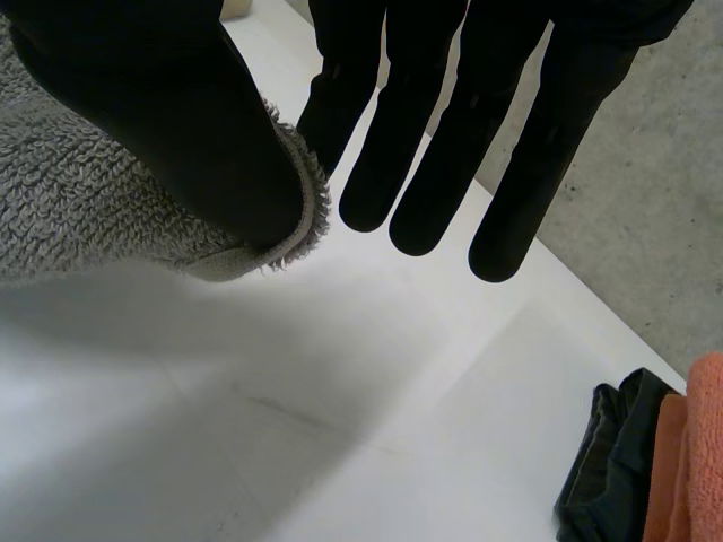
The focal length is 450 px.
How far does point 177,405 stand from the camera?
0.18 m

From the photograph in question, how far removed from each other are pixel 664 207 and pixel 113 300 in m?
0.58

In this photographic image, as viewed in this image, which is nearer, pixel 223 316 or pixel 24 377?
pixel 24 377

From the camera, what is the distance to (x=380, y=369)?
9.89 inches

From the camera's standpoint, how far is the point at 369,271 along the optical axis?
0.31 metres

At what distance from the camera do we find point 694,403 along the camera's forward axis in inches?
10.70

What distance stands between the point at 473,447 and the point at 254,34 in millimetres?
516

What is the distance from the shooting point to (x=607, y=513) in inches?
8.83

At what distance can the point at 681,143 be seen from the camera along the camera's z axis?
50.3cm

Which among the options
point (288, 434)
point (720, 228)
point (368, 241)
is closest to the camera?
point (288, 434)

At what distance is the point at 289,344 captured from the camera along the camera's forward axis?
0.748 feet

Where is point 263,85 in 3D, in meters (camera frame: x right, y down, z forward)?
(-0.092, -0.179, 0.435)

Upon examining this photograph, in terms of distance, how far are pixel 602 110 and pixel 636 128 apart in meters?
0.04

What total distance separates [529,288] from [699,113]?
0.924 ft

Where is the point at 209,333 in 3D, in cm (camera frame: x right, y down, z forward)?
(-6.9, 3.1, 20.7)

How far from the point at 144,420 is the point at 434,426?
14.8 cm

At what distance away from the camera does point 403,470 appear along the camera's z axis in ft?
0.70

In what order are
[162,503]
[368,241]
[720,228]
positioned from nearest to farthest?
[162,503]
[368,241]
[720,228]

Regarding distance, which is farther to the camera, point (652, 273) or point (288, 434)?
point (652, 273)

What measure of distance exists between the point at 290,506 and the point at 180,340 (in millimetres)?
84

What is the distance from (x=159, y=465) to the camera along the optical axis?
6.23 inches

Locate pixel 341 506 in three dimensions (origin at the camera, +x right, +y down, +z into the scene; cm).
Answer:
(-0.7, 9.9, 18.4)

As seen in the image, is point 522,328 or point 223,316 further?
point 522,328
